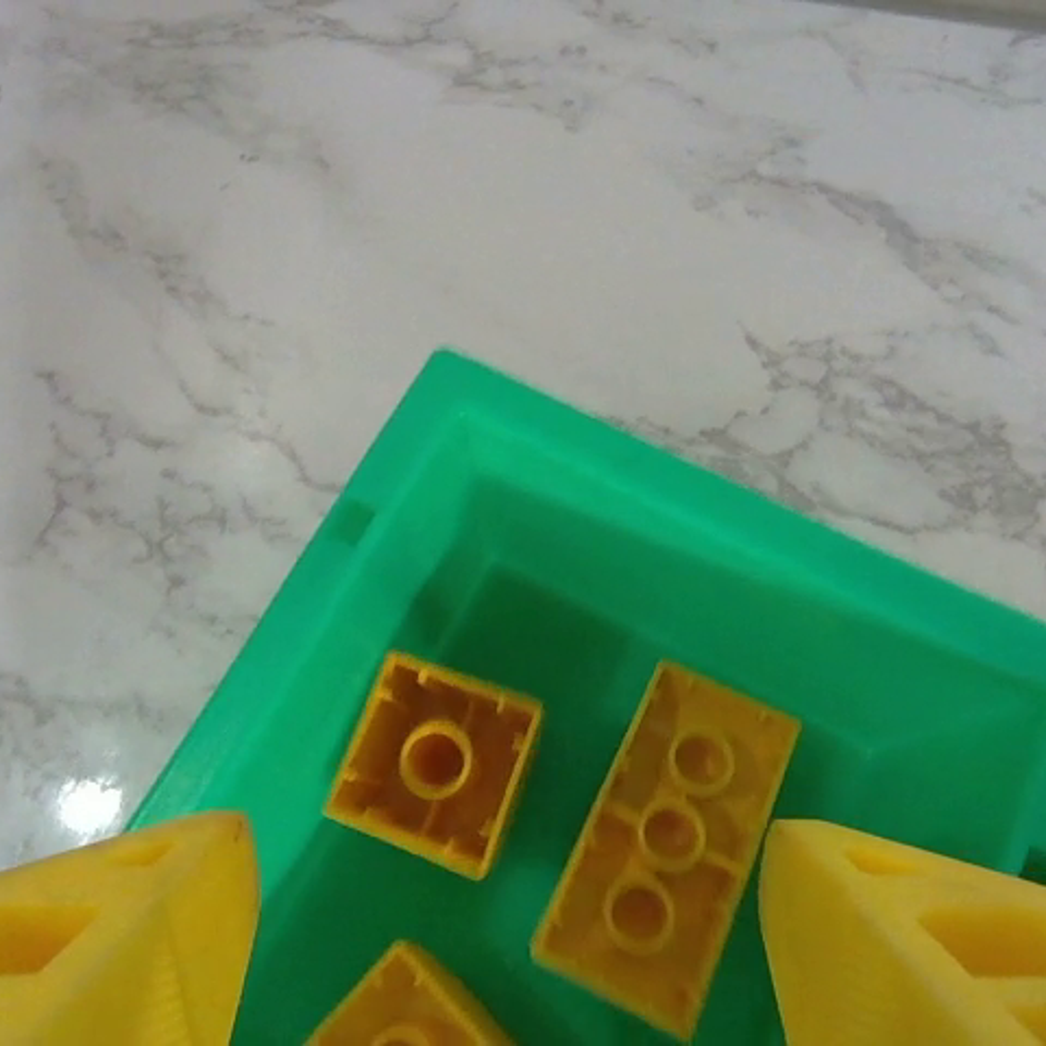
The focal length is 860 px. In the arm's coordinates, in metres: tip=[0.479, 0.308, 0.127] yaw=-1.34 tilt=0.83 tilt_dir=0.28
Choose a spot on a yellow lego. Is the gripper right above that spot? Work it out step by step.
Yellow lego: pixel (643, 905)
Where the gripper would land: (539, 874)
Offset right in the picture ≈ 0.021 m
Offset up in the picture ≈ -0.006 m
Picture right, in the arm's axes = (cos(yaw), sin(yaw)) = (cos(-1.34), sin(-1.34)) = (0.229, -0.973)
Picture up, in the arm's axes = (-sin(yaw), cos(yaw)) = (0.973, 0.229)
Move = offset right × picture right + offset up × picture up = 0.021 × (0.229, -0.973) + (-0.006) × (0.973, 0.229) = (-0.001, -0.022) m
Goal = tip + move = (0.479, 0.308) + (-0.001, -0.022) = (0.478, 0.286) m
Length of the move = √((-0.001)² + (-0.022)²) = 0.022 m
Lined up (within 0.02 m)? 0.022 ≥ 0.02, so no
